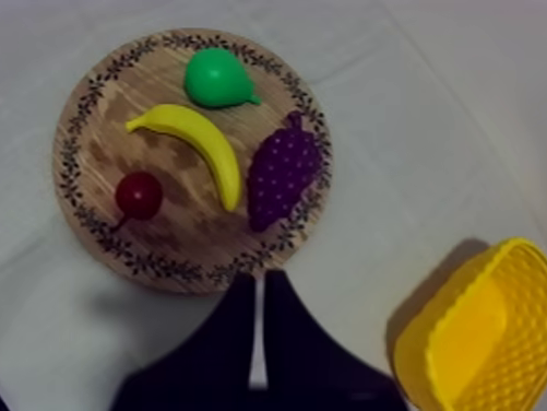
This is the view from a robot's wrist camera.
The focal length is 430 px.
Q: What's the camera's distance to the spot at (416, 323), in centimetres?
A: 41 centimetres
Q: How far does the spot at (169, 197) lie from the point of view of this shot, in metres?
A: 0.43 metres
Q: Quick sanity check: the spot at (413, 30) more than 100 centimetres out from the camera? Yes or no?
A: no
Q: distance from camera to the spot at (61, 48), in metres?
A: 0.43 metres
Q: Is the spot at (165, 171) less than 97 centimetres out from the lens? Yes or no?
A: yes
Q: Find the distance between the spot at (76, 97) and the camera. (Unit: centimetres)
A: 42 centimetres
